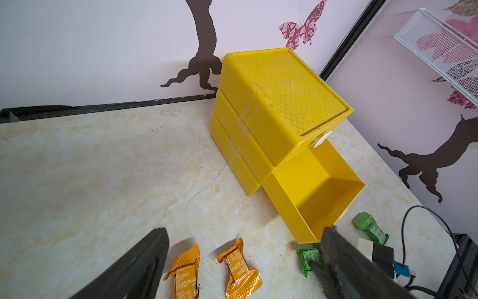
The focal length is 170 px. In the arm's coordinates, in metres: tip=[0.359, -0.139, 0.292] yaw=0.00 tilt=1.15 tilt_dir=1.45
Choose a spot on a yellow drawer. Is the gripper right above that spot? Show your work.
Yellow drawer: pixel (289, 108)
Going straight down, the gripper lands at: (201, 268)
Offset right in the image: about 0.098 m
Offset up in the image: about 0.192 m
Image right, in the arm's axes = (cos(yaw), sin(yaw)) = (cos(0.00), sin(0.00)) = (1.000, 0.000)
Image up, in the arm's axes = (-sin(yaw), cos(yaw)) = (0.000, 1.000)
Move = offset right * image right + offset up * image up = 0.098 * (1.000, 0.000) + 0.192 * (0.000, 1.000) = (0.098, 0.192) m
New position = tip + move = (0.359, -0.139) + (0.098, 0.192) = (0.457, 0.053) m
Length of the move = sqrt(0.098^2 + 0.192^2) = 0.216 m
Lined up (within 0.02 m)? 0.216 >= 0.02, so no
